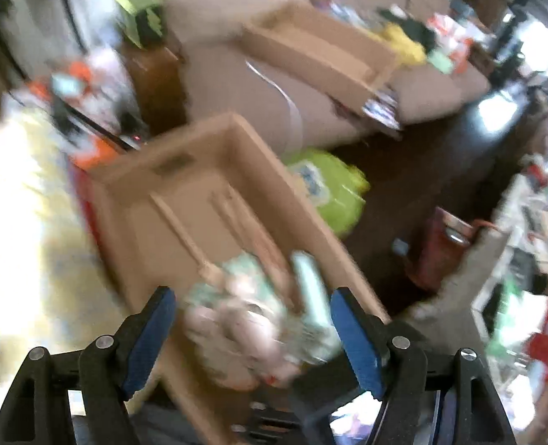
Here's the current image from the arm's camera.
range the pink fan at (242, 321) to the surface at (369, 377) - 259 mm
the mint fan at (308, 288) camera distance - 326 mm
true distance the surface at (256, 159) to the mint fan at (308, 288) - 195 mm
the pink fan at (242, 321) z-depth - 306 mm
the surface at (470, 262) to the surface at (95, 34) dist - 1406 mm
